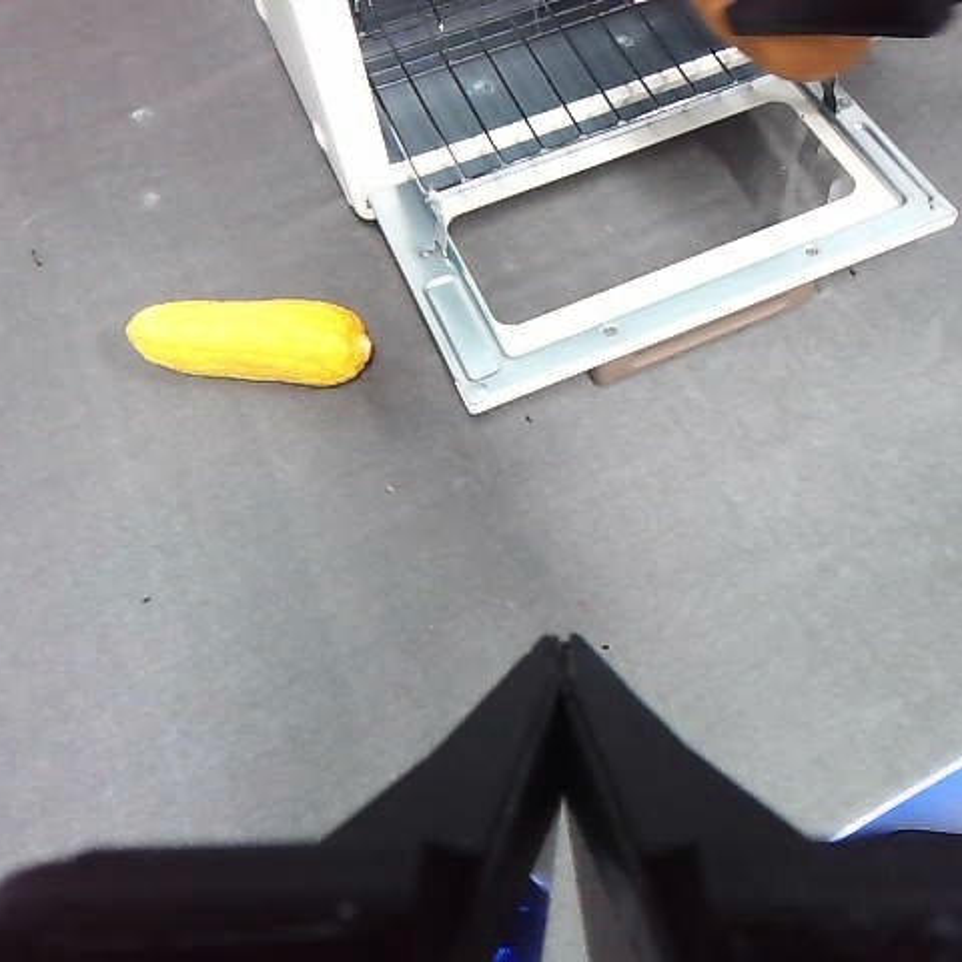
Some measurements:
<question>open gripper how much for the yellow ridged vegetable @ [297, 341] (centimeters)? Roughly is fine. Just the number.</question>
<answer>4</answer>
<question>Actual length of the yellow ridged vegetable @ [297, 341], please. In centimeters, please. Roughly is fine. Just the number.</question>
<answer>14</answer>
